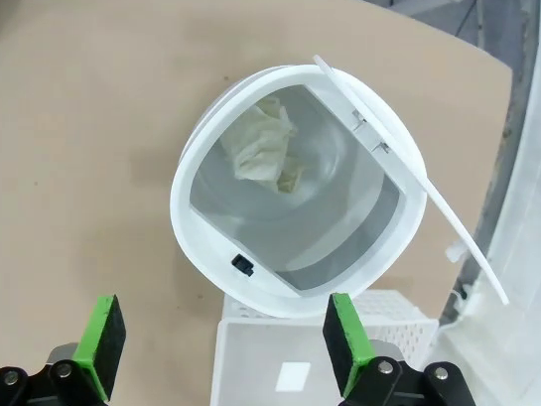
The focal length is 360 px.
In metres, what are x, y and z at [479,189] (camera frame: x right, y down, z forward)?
(0.237, -0.018, 0.362)

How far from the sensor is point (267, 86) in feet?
0.557

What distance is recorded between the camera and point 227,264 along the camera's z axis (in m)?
0.197

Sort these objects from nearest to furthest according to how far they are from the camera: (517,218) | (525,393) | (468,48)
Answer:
1. (468,48)
2. (525,393)
3. (517,218)

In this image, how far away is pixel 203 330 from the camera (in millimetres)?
362

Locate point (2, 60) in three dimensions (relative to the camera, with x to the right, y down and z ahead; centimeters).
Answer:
(-23.8, -13.2, 24.2)

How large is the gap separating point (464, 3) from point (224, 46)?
1.343 metres

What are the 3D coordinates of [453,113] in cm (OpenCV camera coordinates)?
(18.6, -9.2, 32.9)

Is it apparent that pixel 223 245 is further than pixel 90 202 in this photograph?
No

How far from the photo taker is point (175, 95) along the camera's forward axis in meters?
0.284

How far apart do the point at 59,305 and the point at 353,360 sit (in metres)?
0.344

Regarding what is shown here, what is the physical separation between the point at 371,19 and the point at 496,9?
1.376 m

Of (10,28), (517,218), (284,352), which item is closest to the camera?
(10,28)

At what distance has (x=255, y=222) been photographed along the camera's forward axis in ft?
1.044

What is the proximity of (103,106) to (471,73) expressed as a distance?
1.156ft

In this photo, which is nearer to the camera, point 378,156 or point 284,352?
point 378,156

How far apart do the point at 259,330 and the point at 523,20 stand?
5.551ft

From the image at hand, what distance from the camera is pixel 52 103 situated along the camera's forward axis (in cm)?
26.6

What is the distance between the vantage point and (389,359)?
0.315ft

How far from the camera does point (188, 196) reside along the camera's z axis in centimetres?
18.0

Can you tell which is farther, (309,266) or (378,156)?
(309,266)

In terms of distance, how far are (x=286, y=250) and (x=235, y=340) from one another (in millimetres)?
146

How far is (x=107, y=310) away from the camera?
11.8cm
